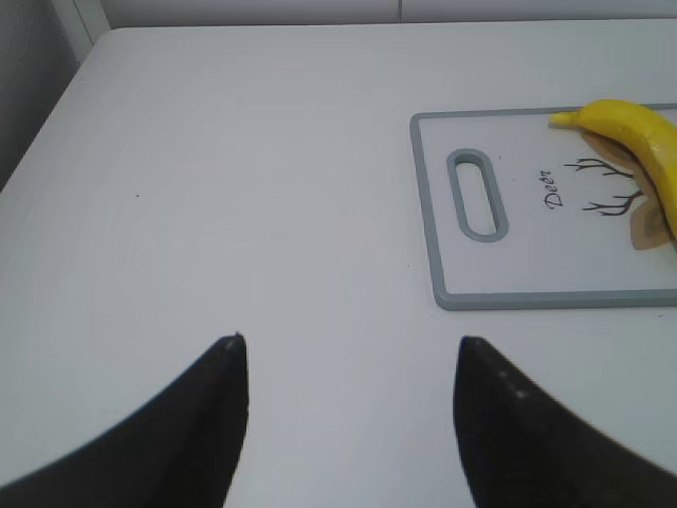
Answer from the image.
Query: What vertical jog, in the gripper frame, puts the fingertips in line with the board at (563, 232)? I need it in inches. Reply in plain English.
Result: Go 2.8 inches down.
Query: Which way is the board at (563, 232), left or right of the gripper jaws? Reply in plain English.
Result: From what I can see, right.
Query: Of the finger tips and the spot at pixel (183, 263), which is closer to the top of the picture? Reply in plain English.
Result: The spot at pixel (183, 263) is nearer the top of the picture than the finger tips.
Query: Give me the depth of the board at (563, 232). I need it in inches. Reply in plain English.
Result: 16.8 inches, roughly.
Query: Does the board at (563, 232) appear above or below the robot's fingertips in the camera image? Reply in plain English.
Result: In the camera image, the board at (563, 232) is above the robot's fingertips.
